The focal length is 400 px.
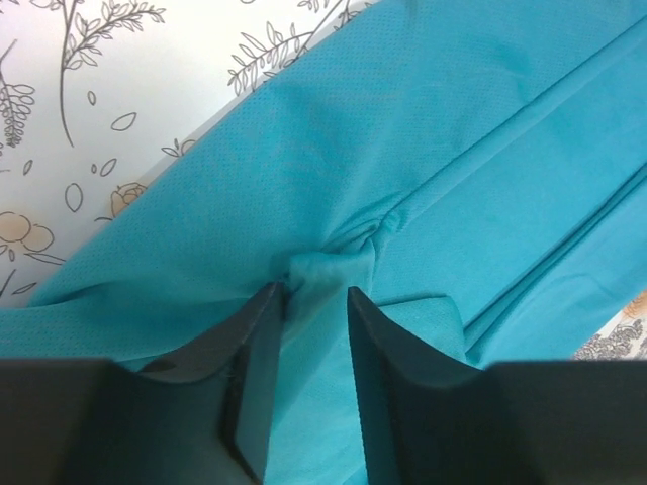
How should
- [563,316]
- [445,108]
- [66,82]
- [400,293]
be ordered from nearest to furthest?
1. [66,82]
2. [445,108]
3. [400,293]
4. [563,316]

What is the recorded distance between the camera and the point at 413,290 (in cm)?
20.0

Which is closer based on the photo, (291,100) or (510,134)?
(291,100)

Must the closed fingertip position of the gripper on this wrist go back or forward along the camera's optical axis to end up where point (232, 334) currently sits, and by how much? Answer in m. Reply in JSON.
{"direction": "back", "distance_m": 0.056}

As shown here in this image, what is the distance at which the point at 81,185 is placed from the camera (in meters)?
0.132

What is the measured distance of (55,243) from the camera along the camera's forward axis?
0.135 metres

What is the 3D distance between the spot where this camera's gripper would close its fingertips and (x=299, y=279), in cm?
1.2

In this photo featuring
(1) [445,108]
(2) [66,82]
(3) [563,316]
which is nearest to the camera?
(2) [66,82]

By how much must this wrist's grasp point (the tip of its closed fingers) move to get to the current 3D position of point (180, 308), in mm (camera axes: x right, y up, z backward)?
(-50, -6, -1)

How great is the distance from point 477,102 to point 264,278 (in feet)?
0.395

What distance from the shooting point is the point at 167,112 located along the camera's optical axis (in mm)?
133

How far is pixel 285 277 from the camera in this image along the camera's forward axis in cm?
16.4

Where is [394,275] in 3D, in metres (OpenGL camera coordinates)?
(0.038, -0.014, -0.191)

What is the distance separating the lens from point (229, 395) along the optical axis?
63 millimetres

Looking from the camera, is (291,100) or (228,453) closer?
(228,453)

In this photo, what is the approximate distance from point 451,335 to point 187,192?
0.147 metres

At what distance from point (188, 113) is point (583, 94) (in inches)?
7.49

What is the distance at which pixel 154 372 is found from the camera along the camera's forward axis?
2.69 inches

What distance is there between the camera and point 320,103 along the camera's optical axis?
0.479ft

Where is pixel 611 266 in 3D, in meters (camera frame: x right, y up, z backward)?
(0.188, -0.013, -0.249)

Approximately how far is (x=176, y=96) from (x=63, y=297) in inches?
3.11

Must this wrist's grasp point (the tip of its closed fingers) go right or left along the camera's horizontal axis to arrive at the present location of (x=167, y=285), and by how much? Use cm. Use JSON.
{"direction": "left", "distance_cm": 5.2}

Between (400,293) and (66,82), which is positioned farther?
(400,293)

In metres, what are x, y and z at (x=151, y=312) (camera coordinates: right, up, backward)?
(-0.061, -0.025, -0.147)

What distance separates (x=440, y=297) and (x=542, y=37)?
0.128 meters

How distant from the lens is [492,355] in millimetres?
232

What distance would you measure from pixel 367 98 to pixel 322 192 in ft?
0.130
